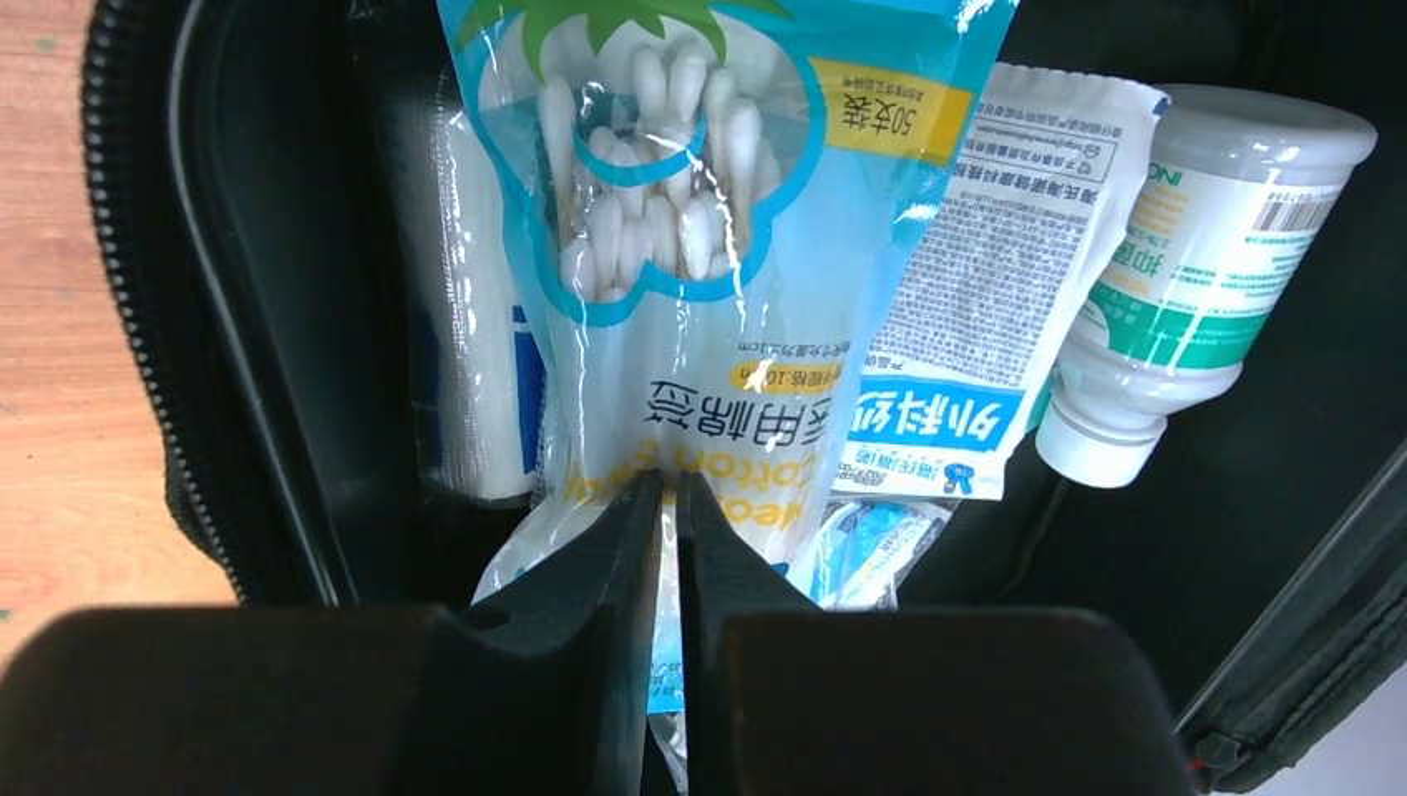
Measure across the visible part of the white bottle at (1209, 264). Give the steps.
Real span ≈ 10.1 cm
Edge pixels: (1122, 486), (1277, 96)
Span in the image = √((1277 − 1122)² + (486 − 96)²) = 420 px
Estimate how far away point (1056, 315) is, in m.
0.141
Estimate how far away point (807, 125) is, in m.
0.117
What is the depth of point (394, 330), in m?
0.137
